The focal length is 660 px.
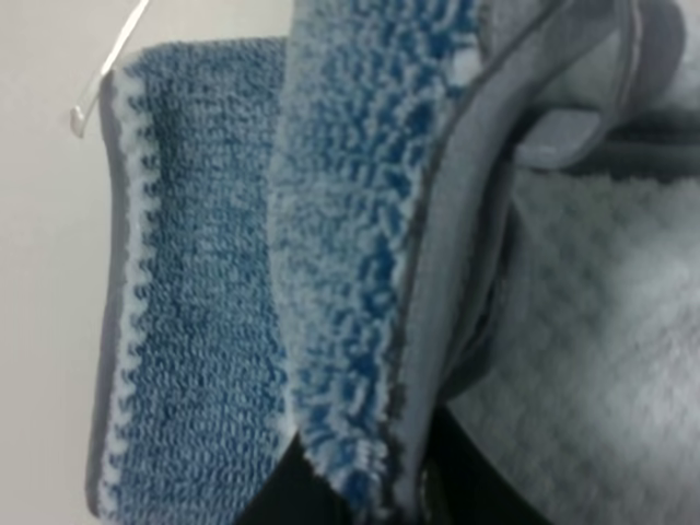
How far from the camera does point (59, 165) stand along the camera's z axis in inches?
9.05

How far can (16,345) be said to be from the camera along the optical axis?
0.241m

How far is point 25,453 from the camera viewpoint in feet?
0.785

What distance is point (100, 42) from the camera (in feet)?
0.728

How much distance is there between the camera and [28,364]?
0.240m

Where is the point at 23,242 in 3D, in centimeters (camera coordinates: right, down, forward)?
(-11.6, -0.9, 23.7)

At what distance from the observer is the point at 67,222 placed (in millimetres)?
232

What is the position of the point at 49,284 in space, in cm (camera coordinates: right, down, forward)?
(-10.6, 0.6, 23.6)

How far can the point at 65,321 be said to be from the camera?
23.6 cm

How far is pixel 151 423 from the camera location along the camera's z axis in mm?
171

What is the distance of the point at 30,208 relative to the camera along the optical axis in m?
0.235
